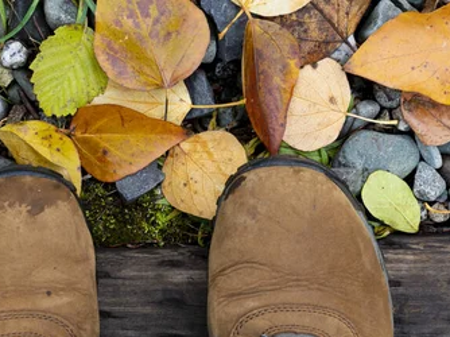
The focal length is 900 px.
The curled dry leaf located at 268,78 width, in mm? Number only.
32
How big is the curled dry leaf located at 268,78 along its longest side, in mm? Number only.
82
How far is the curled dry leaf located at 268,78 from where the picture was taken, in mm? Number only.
555
